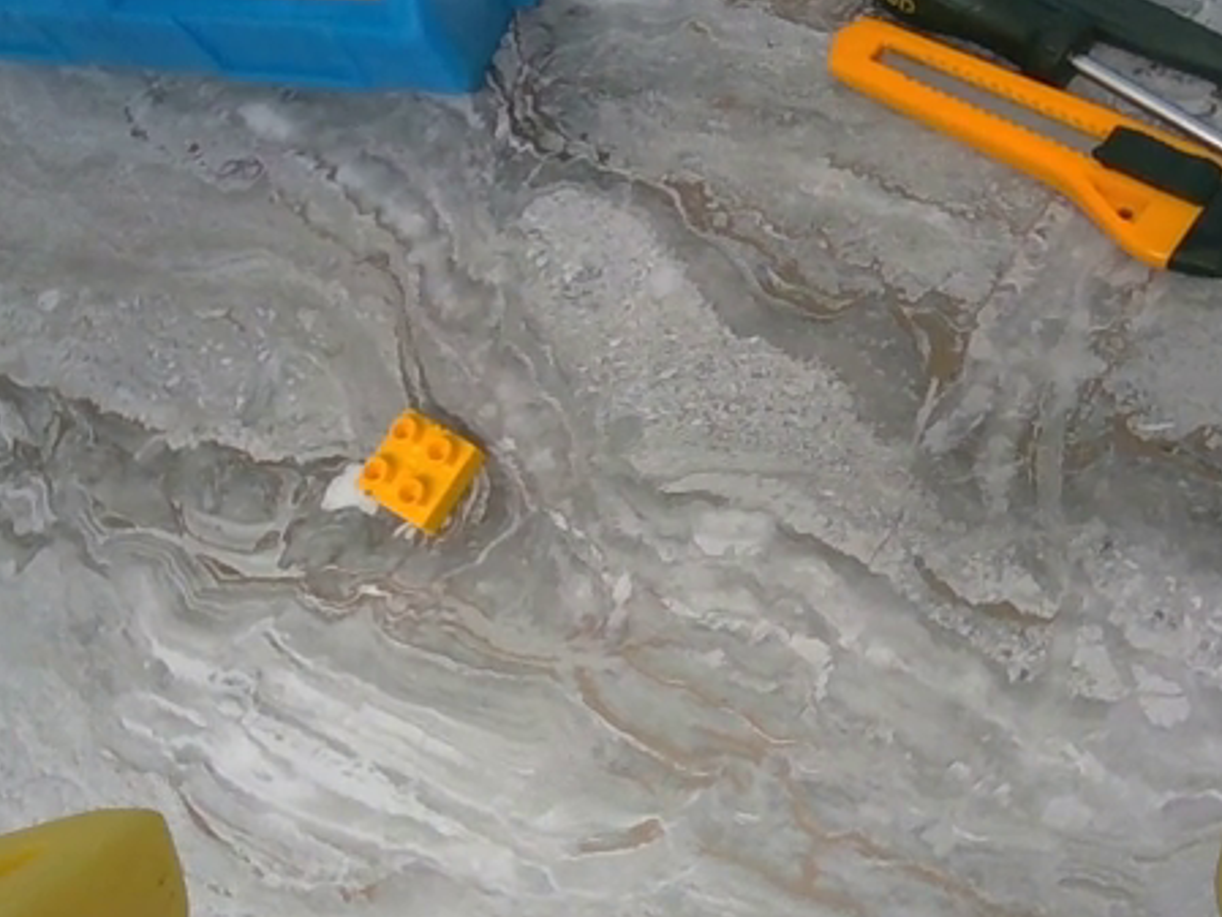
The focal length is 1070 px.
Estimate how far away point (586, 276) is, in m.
0.37
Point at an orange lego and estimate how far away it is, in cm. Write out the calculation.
Position in the image: (423, 466)
Endpoints: (395, 510), (447, 428)
Apparent size = √((447 - 395)² + (510 - 428)²) = 97 px
True size ≈ 3.1 cm
Distance = focal length · true size / apparent size = 1070 · 3.1 / 97 = 34.2 cm
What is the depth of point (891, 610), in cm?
30.0
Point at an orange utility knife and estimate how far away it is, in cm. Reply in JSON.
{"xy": [1179, 208], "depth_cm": 30.7}
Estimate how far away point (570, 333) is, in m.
0.36
